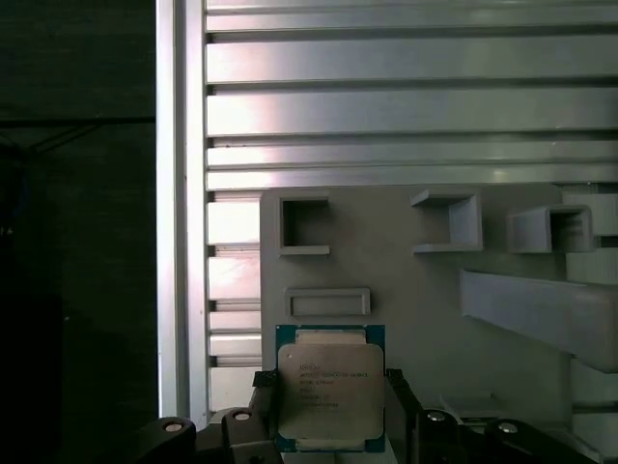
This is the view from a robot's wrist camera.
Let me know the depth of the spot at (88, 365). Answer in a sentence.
The spot at (88, 365) appears at a camera distance of 110.0 cm.
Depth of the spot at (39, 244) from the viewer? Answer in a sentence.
From the lens, the spot at (39, 244) is about 112.3 cm away.
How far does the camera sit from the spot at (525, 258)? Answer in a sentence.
Measured from the camera, the spot at (525, 258) is 27.2 cm away.
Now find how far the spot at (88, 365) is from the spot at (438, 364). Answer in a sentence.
A string stretched from the spot at (438, 364) to the spot at (88, 365) would measure 114.1 cm.
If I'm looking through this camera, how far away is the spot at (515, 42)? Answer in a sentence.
From the lens, the spot at (515, 42) is about 28.4 cm away.
